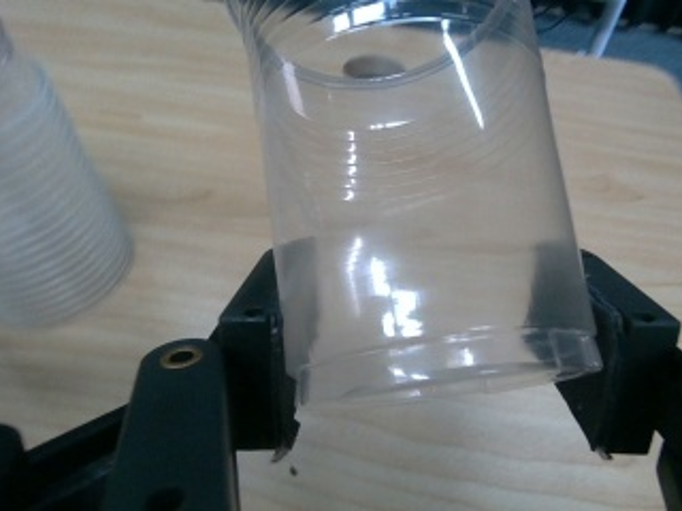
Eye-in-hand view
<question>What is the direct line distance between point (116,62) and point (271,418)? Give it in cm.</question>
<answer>About 37.0 centimetres</answer>
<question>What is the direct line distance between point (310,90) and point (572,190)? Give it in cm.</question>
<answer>About 24.9 centimetres</answer>
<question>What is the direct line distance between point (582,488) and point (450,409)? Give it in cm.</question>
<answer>About 5.6 centimetres</answer>
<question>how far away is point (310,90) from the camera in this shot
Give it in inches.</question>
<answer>About 3.1 inches</answer>
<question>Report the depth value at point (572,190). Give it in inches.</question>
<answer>About 10.9 inches</answer>
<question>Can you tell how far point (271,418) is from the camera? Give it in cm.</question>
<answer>About 7.6 centimetres</answer>
